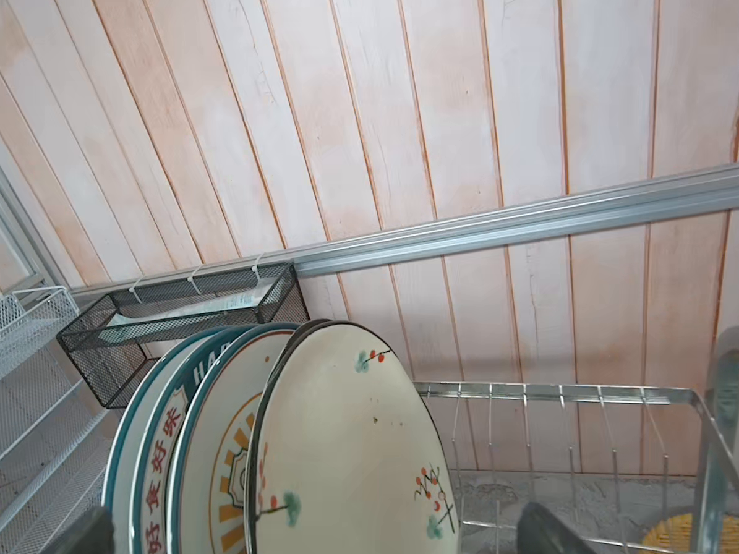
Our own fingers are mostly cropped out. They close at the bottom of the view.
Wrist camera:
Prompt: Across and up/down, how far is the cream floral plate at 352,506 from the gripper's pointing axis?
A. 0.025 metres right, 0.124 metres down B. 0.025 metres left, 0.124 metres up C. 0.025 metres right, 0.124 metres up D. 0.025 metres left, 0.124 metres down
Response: A

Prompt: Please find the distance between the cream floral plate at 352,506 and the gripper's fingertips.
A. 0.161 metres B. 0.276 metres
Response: A

